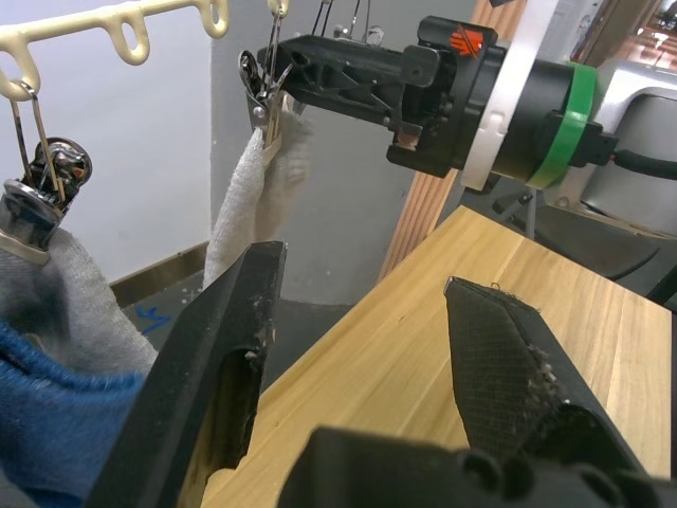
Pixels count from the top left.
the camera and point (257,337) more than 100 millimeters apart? No.
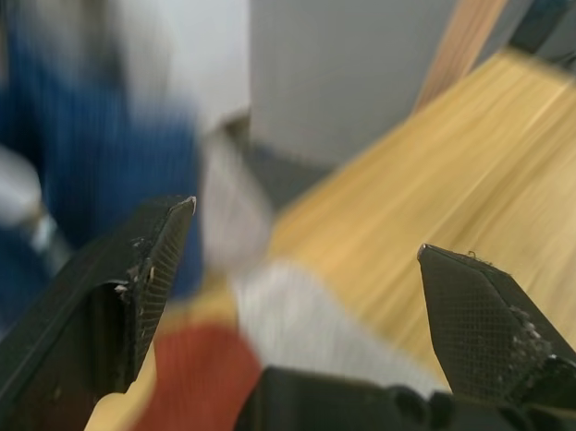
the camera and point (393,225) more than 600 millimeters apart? No.
